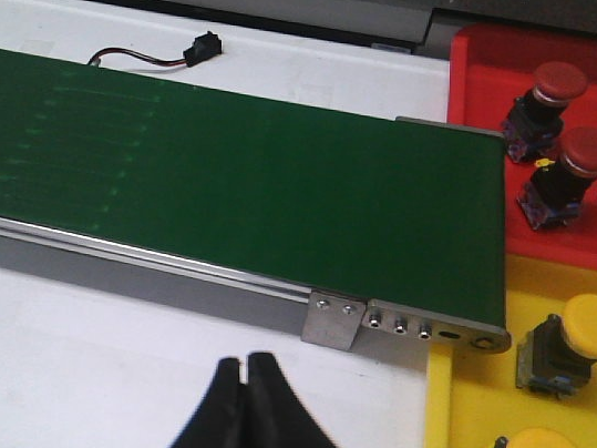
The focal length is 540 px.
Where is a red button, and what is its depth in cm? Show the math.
Position in the image: (562, 81)
Opposite edges: (535, 80), (587, 80)
Size in the image = 587 - 535 = 52 px
True size ≈ 3.7 cm
Distance = focal length × true size / size in the image = 540 × 3.7 / 52 = 38.4 cm
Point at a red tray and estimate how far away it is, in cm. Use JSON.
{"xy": [495, 59], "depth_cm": 51.9}
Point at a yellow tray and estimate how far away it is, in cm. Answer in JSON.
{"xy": [475, 405], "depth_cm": 34.9}
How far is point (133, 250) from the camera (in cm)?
33.3
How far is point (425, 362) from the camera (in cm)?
36.8
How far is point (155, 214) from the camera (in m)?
0.35
